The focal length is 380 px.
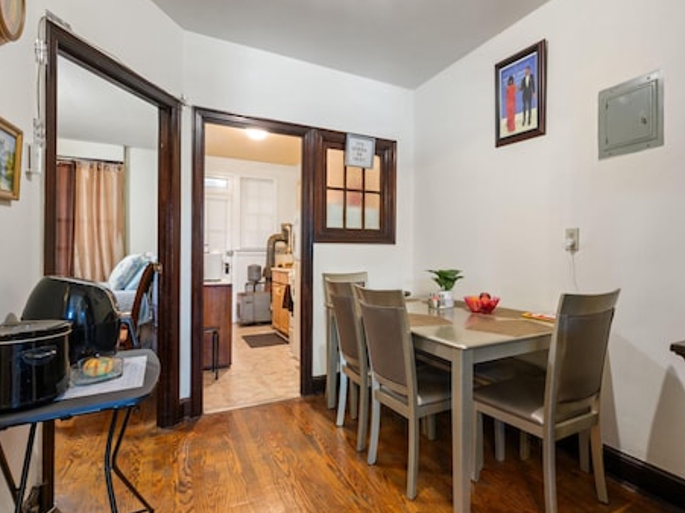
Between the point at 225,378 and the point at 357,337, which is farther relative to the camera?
the point at 225,378

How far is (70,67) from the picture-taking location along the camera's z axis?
9.98ft

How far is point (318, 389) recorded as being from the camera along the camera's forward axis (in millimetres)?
3066

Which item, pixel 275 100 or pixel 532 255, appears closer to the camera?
pixel 532 255

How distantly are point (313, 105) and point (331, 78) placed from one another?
11.6 inches

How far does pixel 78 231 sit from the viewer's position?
5.00m

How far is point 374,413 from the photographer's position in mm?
1997

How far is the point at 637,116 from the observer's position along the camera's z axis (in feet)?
5.35

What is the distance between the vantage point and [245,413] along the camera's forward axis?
108 inches

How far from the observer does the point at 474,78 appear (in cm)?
267

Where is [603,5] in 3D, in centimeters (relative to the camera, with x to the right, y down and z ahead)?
(132, -126, 177)

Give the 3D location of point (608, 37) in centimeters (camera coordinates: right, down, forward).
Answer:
(133, -110, 176)

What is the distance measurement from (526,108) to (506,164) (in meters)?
0.35

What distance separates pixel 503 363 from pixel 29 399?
2.01 metres

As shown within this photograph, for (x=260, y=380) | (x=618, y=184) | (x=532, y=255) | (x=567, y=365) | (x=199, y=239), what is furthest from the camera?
(x=260, y=380)

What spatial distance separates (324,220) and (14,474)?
2.14 meters

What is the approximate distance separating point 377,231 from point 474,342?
1.89 m

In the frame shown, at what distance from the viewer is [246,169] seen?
6125 mm

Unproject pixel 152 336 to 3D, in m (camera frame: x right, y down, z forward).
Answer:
(-1.55, 0.67, 3.46)

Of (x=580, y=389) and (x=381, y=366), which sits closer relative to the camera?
(x=580, y=389)

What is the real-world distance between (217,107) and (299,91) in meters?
0.62

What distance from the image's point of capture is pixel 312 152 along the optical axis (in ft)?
9.95

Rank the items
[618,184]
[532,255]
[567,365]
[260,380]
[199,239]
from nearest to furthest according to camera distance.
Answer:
[567,365]
[618,184]
[532,255]
[199,239]
[260,380]
